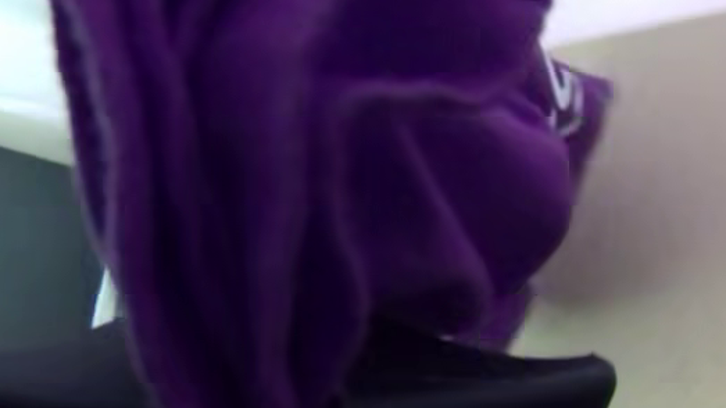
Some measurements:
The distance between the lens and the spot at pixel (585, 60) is 12.9 inches.
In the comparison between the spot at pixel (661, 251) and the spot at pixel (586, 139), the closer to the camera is the spot at pixel (661, 251).
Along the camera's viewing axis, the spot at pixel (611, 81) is 12.2 inches out.
